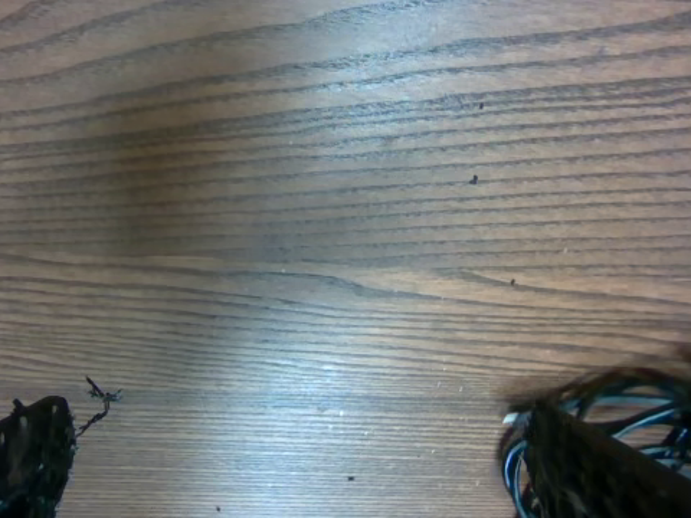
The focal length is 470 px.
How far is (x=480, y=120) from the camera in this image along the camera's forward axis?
206 mm

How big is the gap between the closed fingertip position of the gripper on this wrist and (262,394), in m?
0.154

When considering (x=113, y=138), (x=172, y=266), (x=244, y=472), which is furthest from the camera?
(x=244, y=472)

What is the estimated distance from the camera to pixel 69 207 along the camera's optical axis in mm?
194

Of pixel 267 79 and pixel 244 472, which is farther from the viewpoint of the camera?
pixel 244 472

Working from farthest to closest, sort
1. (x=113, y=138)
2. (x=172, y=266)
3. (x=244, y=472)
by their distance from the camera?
(x=244, y=472), (x=172, y=266), (x=113, y=138)

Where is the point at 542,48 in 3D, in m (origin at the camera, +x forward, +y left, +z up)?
(0.199, -0.080, 0.087)

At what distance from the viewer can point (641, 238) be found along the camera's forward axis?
23.6 centimetres

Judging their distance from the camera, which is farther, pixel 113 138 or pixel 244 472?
pixel 244 472

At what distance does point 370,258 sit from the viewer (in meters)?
0.221

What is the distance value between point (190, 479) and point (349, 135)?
204mm

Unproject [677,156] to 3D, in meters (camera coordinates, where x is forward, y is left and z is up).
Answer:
(0.224, -0.150, 0.047)

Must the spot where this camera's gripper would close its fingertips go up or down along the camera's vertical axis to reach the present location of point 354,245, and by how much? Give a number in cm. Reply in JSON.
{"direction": "up", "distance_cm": 4.0}

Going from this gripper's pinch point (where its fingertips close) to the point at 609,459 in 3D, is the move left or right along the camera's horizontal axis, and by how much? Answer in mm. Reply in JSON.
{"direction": "right", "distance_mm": 49}

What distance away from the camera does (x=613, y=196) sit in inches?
8.92

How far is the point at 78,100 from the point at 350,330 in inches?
6.21

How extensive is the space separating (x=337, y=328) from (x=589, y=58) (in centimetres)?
16.1

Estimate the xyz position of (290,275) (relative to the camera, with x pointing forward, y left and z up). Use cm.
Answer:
(21.9, 2.6, -0.8)

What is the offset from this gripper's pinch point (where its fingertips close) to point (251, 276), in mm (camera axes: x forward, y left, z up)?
(122, 35, 25)

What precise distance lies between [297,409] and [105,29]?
0.196 m

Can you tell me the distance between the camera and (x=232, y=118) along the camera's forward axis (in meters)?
0.191

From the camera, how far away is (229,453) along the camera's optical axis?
0.823 ft

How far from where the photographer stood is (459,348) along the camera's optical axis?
0.805 ft

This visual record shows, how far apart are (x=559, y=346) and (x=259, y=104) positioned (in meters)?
0.193

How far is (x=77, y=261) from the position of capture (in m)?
0.203

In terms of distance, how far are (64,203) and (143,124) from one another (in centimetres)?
5.0

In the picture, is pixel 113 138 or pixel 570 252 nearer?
pixel 113 138
